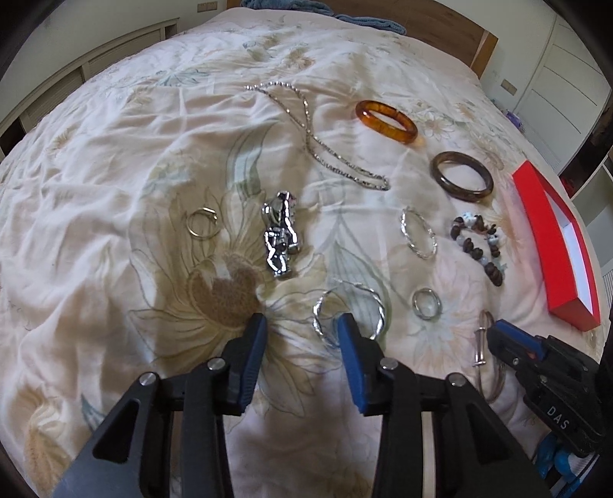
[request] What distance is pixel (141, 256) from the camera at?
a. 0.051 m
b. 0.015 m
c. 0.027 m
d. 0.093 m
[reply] d
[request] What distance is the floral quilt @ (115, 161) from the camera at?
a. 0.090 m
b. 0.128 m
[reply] b
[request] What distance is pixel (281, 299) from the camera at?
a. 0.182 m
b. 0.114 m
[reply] b
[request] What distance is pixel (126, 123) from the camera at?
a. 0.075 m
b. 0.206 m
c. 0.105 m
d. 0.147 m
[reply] d
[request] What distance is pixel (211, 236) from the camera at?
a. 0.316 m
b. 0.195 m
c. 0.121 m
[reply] c
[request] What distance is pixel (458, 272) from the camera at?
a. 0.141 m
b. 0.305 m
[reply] a
